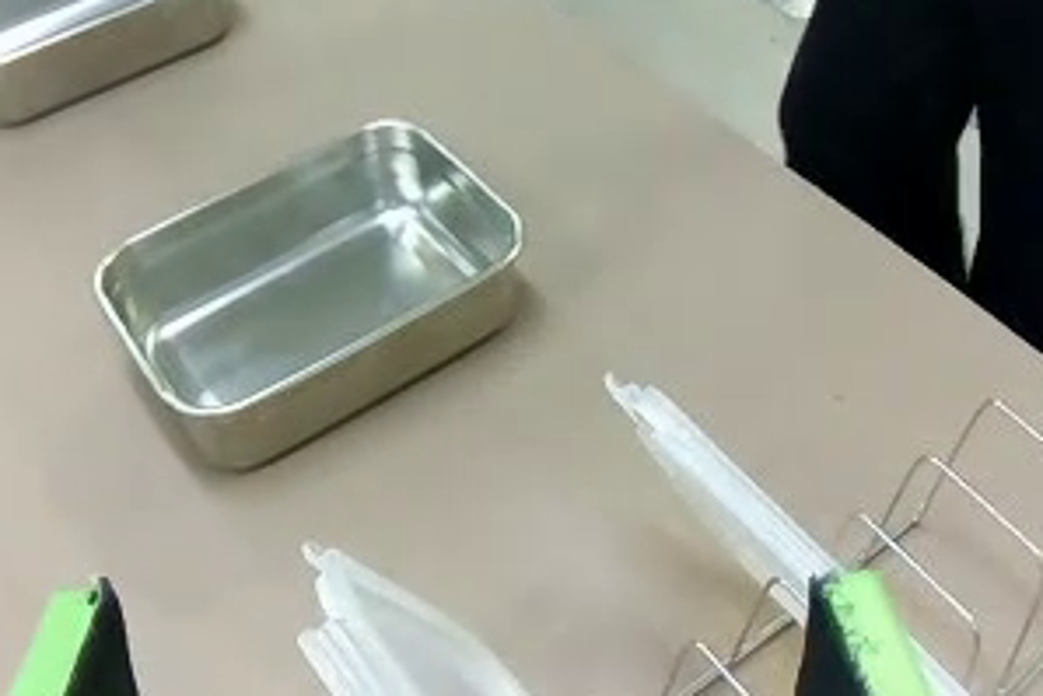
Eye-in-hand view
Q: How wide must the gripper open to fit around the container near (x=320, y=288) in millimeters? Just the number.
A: 192
